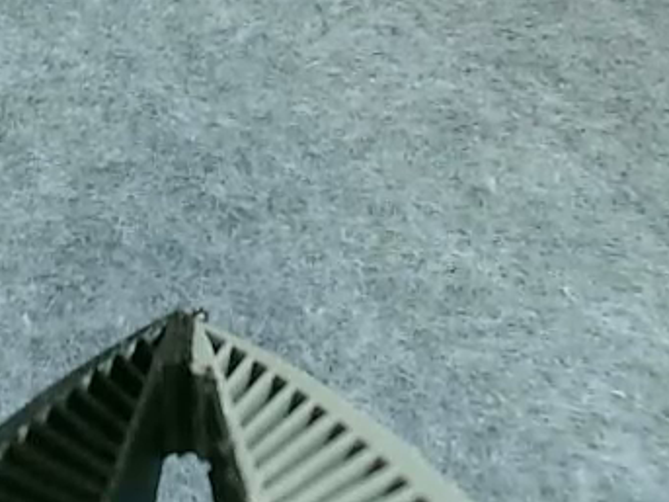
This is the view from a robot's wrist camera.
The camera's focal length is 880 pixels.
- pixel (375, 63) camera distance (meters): 0.262
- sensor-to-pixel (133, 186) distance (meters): 0.230
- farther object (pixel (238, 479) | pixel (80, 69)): pixel (80, 69)
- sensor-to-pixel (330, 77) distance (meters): 0.258
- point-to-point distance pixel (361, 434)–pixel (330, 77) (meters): 0.170
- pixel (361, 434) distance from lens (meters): 0.104
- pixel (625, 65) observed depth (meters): 0.272
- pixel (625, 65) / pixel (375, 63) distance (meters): 0.075
